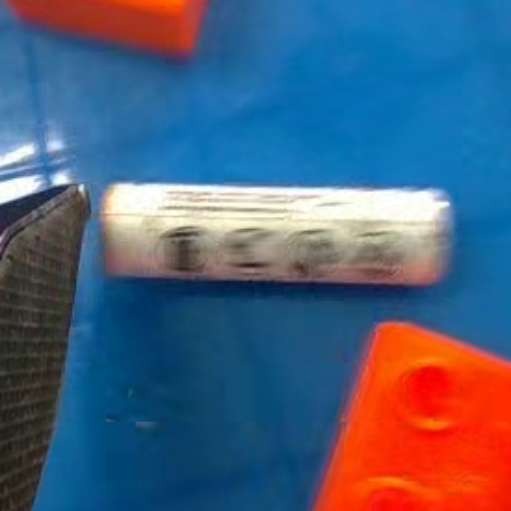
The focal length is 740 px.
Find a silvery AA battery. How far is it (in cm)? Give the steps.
Pixel: (235, 233)
Opposite edges: (102, 231), (450, 237)
Size in the image = √((450 − 102)² + (237 − 231)²) = 348 px
True size ≈ 5.0 cm
Distance = focal length × true size / size in the image = 740 × 5.0 / 348 = 10.6 cm
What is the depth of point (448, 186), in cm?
11.6
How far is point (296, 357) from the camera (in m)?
0.11
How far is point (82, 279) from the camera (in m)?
0.11
